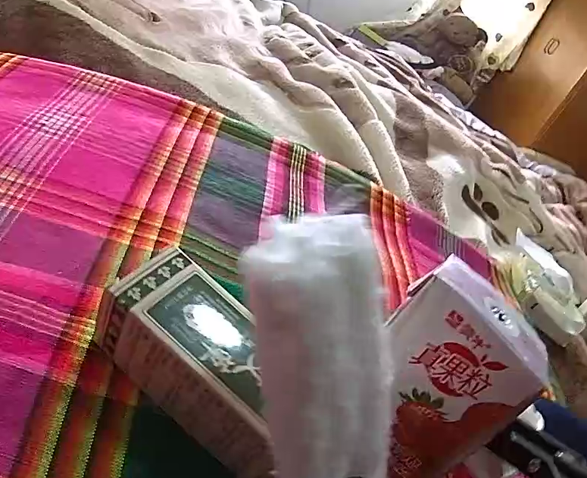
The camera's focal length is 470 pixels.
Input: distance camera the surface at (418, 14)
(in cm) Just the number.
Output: 217.6
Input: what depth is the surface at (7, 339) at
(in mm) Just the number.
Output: 122
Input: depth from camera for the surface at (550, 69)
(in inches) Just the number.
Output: 74.2
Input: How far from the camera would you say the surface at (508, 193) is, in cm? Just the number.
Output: 75.6
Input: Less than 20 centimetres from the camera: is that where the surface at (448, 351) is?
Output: yes
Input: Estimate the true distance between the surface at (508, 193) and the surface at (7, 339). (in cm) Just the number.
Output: 79.3
